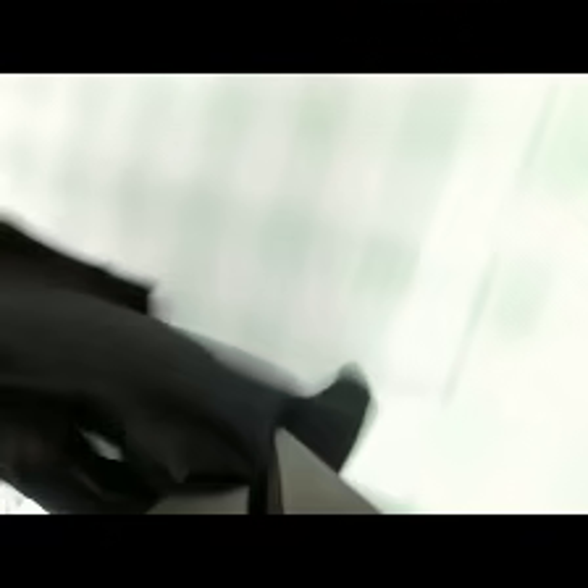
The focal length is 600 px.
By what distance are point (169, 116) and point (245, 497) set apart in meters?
0.385

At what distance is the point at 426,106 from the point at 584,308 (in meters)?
0.147

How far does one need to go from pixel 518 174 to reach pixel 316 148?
0.130 meters

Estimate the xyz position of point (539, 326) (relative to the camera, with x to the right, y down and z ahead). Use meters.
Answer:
(0.159, 0.000, 0.338)

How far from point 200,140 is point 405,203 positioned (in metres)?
0.170

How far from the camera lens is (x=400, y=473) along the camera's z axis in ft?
1.270

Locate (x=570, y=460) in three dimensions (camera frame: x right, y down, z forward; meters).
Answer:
(0.175, 0.074, 0.336)

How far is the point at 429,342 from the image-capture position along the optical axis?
37.1cm

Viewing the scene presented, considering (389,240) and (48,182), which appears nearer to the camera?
(389,240)

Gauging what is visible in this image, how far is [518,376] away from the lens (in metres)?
0.346

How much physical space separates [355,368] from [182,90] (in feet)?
0.818

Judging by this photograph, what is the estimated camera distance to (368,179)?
38.4cm

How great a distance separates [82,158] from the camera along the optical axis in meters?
0.527

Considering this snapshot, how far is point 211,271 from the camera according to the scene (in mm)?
456

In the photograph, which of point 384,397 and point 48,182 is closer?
point 384,397

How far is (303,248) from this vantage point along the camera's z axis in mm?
413

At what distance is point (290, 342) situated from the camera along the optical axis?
42.4 cm

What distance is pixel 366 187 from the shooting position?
38.5cm

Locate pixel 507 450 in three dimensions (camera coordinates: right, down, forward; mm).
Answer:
(148, 72, 352)

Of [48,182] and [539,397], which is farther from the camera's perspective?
[48,182]

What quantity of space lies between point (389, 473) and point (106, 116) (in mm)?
366
